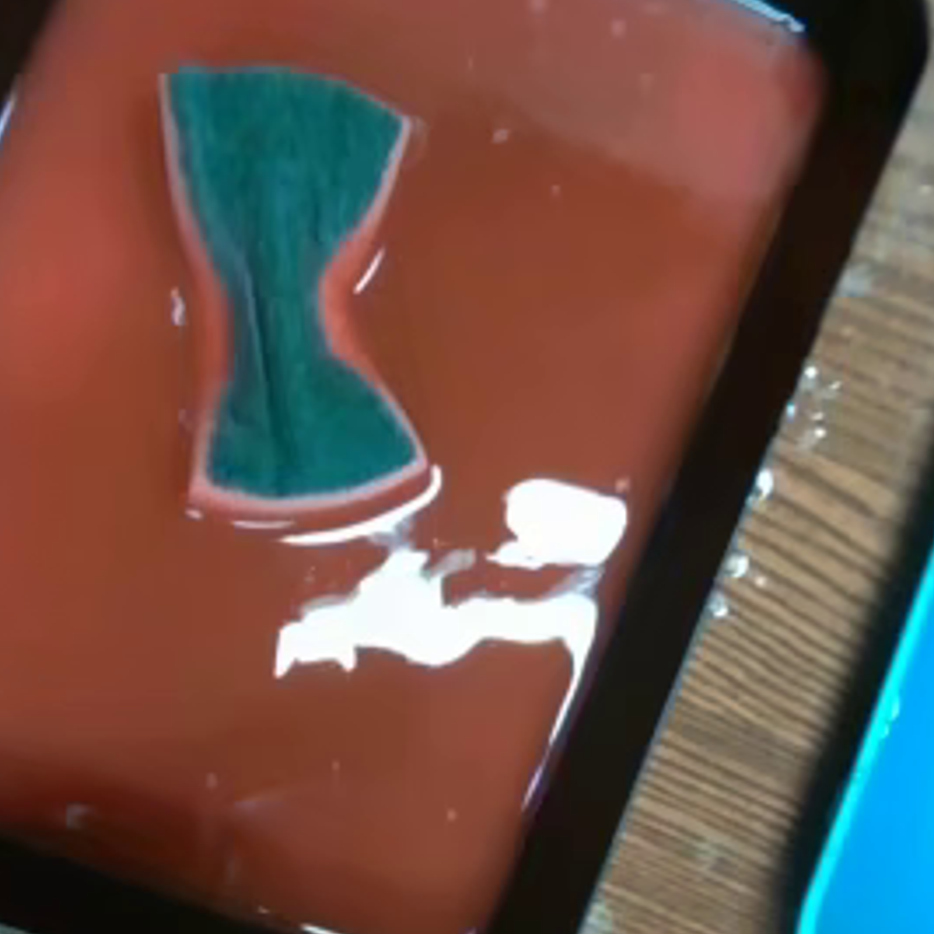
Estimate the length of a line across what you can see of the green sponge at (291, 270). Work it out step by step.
Real size ~ 9.1 cm
Edge pixels: (280, 66), (304, 506)
Size in pixels = sqrt((304 - 280)**2 + (506 - 66)**2) = 441 px
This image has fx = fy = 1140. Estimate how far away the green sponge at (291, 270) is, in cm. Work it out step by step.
Depth = focal length * real size / size in pixels = 1140 * 9.1 / 441 = 23.5 cm
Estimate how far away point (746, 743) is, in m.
0.298
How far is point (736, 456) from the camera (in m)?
0.262
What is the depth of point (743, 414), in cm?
26.8
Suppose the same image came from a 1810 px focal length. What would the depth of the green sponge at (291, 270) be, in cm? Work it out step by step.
Depth = focal length * real size / size in pixels = 1810 * 9.1 / 441 = 37.3 cm
